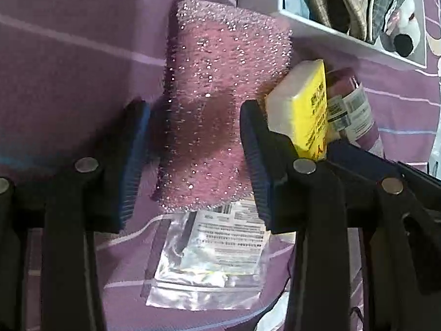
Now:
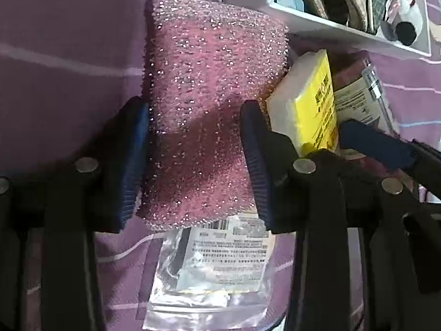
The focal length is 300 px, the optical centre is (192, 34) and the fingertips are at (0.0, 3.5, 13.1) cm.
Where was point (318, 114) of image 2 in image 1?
[312, 117]
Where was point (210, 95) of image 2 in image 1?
[224, 90]
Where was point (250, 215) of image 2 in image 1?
[251, 202]
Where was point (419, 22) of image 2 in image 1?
[417, 35]
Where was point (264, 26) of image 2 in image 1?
[271, 29]
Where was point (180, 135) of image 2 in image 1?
[196, 125]
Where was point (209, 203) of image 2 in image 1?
[217, 188]
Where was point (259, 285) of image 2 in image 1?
[255, 269]
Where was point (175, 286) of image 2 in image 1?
[179, 265]
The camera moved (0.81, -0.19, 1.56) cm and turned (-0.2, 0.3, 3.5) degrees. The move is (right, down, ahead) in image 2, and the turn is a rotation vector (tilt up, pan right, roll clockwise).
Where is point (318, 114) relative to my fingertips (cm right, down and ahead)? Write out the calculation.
Same point in image 1: (312, 117)
Lens distortion: too large to triangulate
Estimated depth ≈ 13.2 cm
Right of the camera ≈ 6.1 cm
Down from the camera ≈ 3.9 cm
From the fingertips = (right, down, depth) - fingertips = (6.1, 3.9, 13.2) - (0.0, 3.5, 13.1) = (6.1, 0.4, 0.1) cm
Between the fingers? no
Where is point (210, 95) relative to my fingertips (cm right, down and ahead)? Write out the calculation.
Same point in image 1: (224, 90)
Lens distortion: small
Corrected for the turn = (224, 90) rotated by (0.2, -0.3, -3.5) degrees = (226, 87)
Disparity in x = 226 - 210 = 16 px
Pixels from centre = 226 - 192 = 34 px
Depth = (focal length × move right - pixels from centre × move ahead) / disparity = (300 × 0.81 - 34 × 1.56) / 16 = (243 - 53.04) / 16 = 189.96 / 16 = 11.9 cm
Right of the camera = (x - centre x) × depth / focal length = (210 - 192) × 11.9 / 300 = 0.7 cm
Down from the camera = (y - centre y) × depth / focal length = (95 - 34) × 11.9 / 300 = 2.4 cm
From the fingertips = (right, down, depth) - fingertips = (0.7, 2.4, 11.9) - (0.0, 3.5, 13.1) = (0.7, -1.1, -1.2) cm
Between the fingers? maybe
